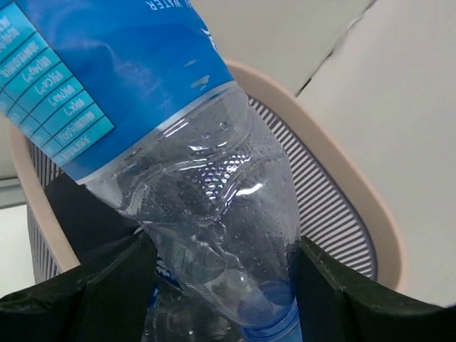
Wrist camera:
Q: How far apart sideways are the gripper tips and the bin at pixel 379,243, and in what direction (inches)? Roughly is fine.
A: right 5 inches
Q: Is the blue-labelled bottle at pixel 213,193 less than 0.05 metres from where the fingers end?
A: yes
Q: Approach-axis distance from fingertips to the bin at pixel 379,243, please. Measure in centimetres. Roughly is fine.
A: about 7 centimetres
